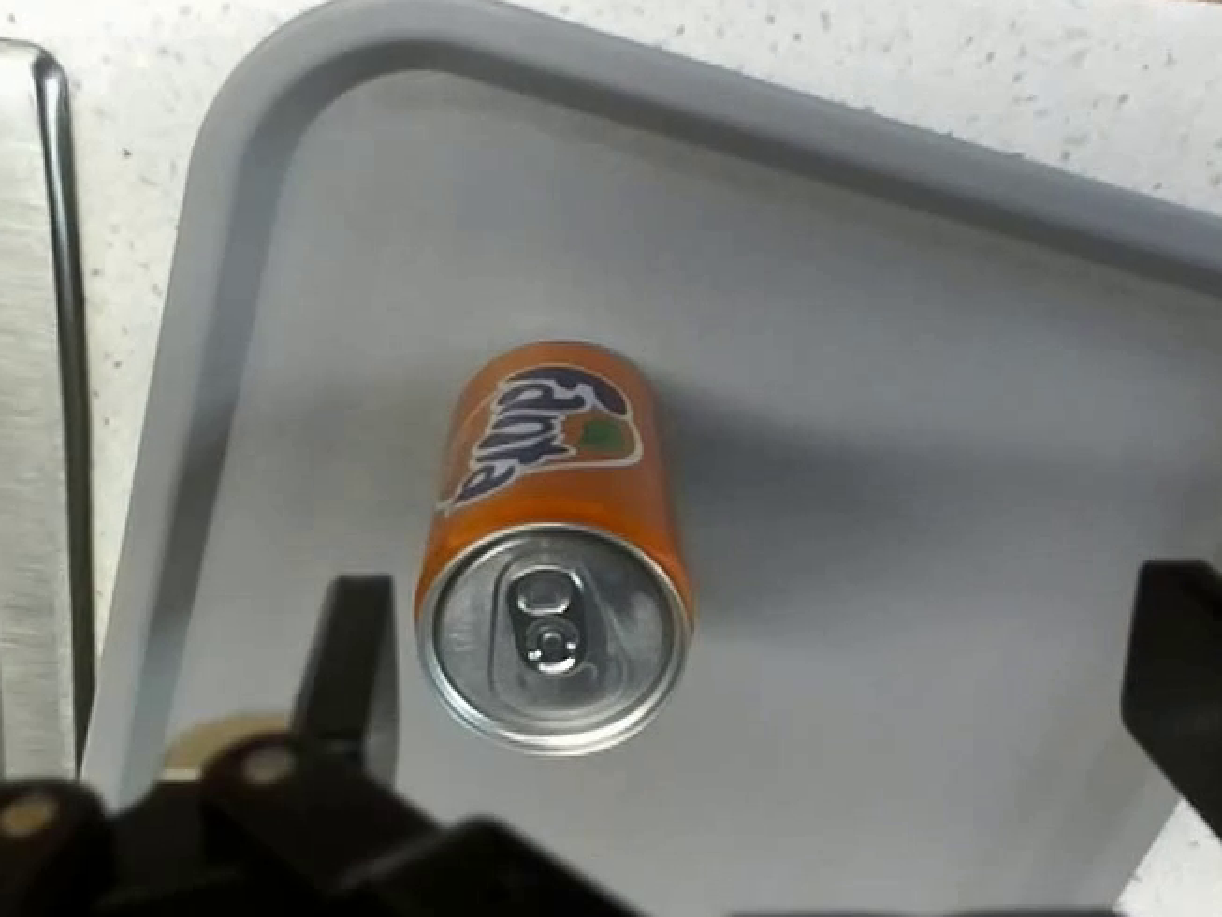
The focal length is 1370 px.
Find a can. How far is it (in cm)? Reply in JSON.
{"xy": [556, 594], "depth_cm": 26.1}
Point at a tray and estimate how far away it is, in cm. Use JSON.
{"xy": [1022, 378], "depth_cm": 34.8}
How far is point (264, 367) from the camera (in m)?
0.35
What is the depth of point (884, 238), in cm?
33.5
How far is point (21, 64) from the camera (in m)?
0.32
